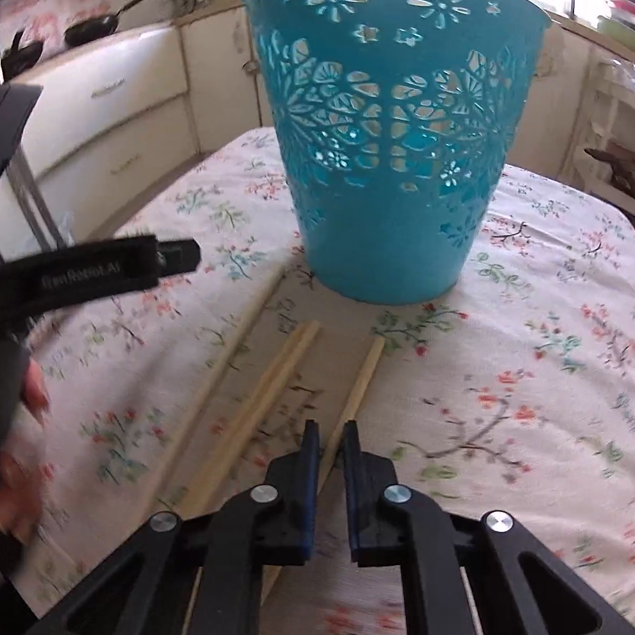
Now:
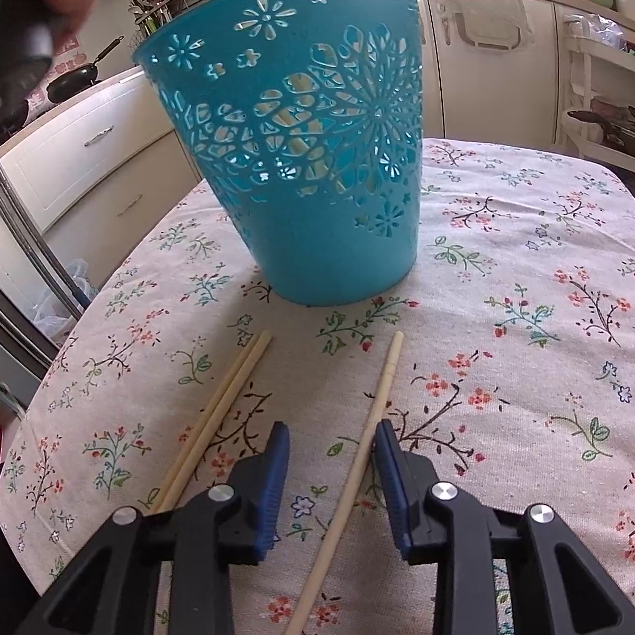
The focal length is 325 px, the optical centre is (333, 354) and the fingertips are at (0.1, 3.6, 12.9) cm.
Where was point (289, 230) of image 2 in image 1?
[374, 221]
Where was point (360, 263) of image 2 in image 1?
[426, 268]
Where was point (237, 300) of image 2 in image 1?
[274, 282]
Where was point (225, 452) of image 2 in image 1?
[270, 449]
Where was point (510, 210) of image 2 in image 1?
[542, 239]
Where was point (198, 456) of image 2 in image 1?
[237, 453]
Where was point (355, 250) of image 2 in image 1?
[428, 255]
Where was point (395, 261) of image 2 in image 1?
[450, 271]
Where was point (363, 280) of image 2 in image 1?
[422, 284]
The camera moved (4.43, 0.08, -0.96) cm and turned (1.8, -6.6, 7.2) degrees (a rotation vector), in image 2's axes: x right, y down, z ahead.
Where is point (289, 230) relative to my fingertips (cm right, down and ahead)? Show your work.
In image 1: (374, 221)
Lens distortion: small
Without the rotation = (374, 221) rotated by (-1.8, 6.6, -7.2) degrees = (395, 224)
Disparity in x = 395 - 289 = 106 px
Pixels from centre = 395 - 333 = 62 px
Depth = (focal length * move right - pixels from centre * move ahead) / disparity = (325 * 4.43 - 62 * (-0.96)) / 106 = (1439.75 - (-59.52)) / 106 = 1499.27 / 106 = 14.1 cm
Right of the camera ≈ -2.0 cm
Down from the camera ≈ -5.7 cm
From the fingertips = (right, down, depth) - fingertips = (-2.0, -5.7, 14.1) - (0.1, 3.6, 12.9) = (-2.1, -9.3, 1.2) cm
Between the fingers? no
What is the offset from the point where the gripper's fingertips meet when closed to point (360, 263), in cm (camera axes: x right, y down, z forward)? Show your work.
In image 1: (426, 268)
Lens distortion: small
Without the rotation = (426, 268) rotated by (-1.8, 6.6, -7.2) degrees = (456, 262)
Disparity in x = 456 - 360 = 96 px
Pixels from centre = 456 - 333 = 123 px
Depth = (focal length * move right - pixels from centre * move ahead) / disparity = (325 * 4.43 - 123 * (-0.96)) / 96 = (1439.75 - (-118.08)) / 96 = 1557.83 / 96 = 16.2 cm
Right of the camera ≈ 1.4 cm
Down from the camera ≈ -4.7 cm
From the fingertips = (right, down, depth) - fingertips = (1.4, -4.7, 16.2) - (0.1, 3.6, 12.9) = (1.3, -8.3, 3.3) cm
Between the fingers? no
